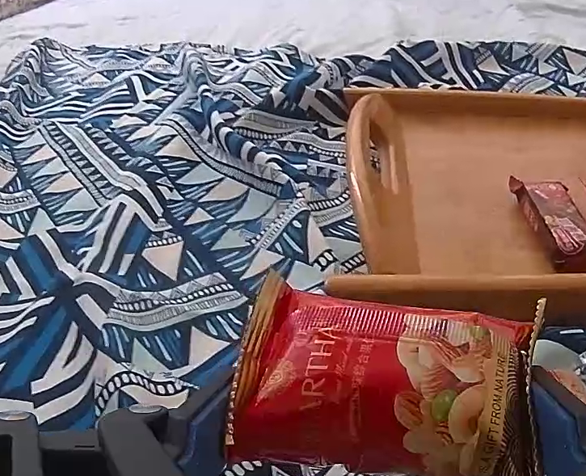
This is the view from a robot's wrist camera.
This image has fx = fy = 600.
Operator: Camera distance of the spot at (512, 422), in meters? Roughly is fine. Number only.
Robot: 0.12
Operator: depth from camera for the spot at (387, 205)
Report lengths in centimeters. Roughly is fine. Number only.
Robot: 30
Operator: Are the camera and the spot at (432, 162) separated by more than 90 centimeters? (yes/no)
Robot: No.
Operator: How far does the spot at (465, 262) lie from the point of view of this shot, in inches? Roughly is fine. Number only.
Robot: 11
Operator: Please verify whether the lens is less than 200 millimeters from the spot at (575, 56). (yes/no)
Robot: No.
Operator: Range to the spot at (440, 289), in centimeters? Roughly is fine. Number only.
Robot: 25
